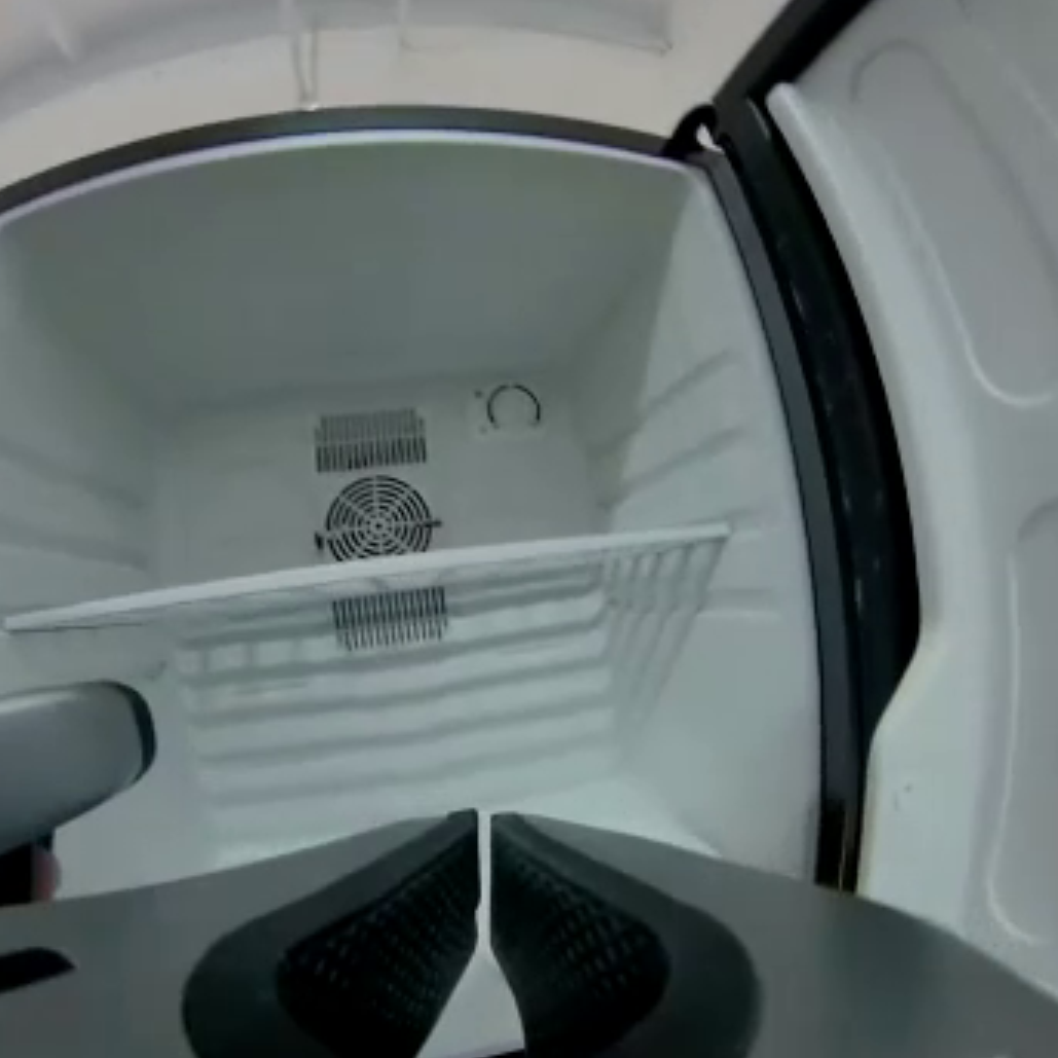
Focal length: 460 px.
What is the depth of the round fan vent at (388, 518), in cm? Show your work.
True size ≈ 8.8 cm
Opposite edges: (325, 518), (433, 518)
Size in pixels = 433 - 325 = 108 px
Depth = focal length × true size / size in pixels = 460 × 8.8 / 108 = 37.5 cm
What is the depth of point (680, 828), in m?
0.302
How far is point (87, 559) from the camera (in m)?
0.265
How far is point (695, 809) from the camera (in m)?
0.288
